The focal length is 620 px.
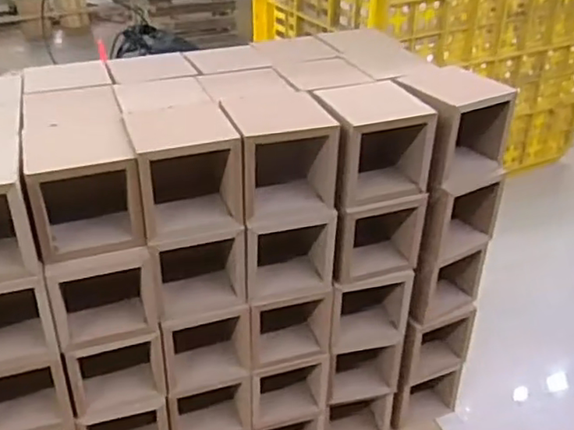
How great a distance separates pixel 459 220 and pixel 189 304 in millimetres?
225

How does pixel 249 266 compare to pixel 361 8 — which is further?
pixel 361 8

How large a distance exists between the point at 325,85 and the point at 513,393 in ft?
1.17

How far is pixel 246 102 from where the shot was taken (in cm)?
40.2

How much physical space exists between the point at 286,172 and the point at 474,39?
0.47m

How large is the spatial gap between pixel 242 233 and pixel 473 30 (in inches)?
20.65

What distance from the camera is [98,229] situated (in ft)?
1.27

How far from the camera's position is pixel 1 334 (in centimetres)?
38.6

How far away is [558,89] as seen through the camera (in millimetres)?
903

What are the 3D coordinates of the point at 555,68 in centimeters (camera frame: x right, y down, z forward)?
(38.0, -20.8, 88.9)

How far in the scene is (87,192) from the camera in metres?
0.46

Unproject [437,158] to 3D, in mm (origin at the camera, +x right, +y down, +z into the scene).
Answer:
(103, -39, 429)

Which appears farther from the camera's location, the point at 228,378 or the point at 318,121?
the point at 228,378

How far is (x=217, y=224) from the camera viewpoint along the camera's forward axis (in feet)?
1.27

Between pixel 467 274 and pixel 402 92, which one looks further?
pixel 467 274

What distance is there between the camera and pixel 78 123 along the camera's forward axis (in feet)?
1.23

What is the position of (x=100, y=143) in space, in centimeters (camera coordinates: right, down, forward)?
(-10.8, -4.2, 35.3)

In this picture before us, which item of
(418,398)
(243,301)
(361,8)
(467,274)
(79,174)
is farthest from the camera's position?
(361,8)

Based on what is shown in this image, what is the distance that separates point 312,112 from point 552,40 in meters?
0.60

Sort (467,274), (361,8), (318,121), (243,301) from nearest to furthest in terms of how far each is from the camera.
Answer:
(318,121)
(243,301)
(467,274)
(361,8)

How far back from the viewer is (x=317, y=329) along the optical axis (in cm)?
46.5

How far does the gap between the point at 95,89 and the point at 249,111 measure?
0.12 m

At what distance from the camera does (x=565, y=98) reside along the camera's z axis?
35.92 inches
